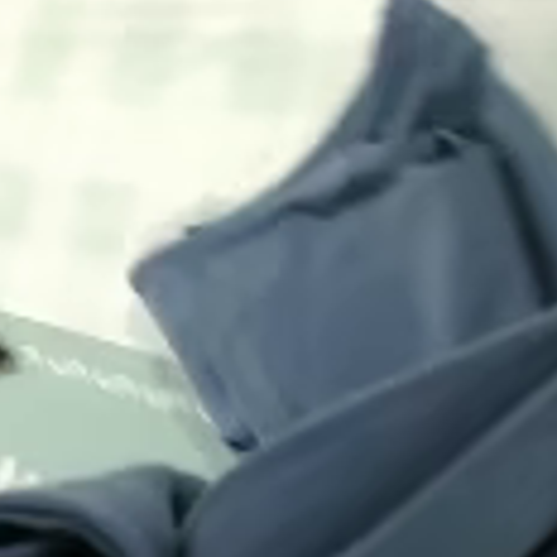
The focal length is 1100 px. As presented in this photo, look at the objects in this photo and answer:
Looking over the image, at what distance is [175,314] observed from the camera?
0.521 m

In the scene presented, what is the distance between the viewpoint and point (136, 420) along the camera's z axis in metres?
0.528

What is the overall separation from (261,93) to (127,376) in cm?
14.9

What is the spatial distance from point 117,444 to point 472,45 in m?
0.238

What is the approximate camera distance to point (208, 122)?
0.550 meters

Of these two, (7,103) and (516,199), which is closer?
(516,199)

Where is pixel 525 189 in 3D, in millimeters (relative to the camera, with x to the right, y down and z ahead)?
(95, -33, 455)

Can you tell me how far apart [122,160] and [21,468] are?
169 millimetres

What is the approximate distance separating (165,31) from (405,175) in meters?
0.172

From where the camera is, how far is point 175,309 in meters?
0.522

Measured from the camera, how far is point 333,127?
50.6cm

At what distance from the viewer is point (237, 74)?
0.548 m

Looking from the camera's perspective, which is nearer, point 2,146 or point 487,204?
point 487,204

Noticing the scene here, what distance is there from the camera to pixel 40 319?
585 mm

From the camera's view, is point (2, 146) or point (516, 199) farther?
point (2, 146)

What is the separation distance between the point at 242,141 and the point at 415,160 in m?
0.092

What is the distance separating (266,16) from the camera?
546mm

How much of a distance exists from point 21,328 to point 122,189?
0.095 metres

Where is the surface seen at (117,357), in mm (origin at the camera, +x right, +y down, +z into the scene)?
(-80, 39, 546)

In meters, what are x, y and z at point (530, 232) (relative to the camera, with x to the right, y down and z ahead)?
(0.097, -0.017, 0.453)

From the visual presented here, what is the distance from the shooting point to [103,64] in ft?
1.976
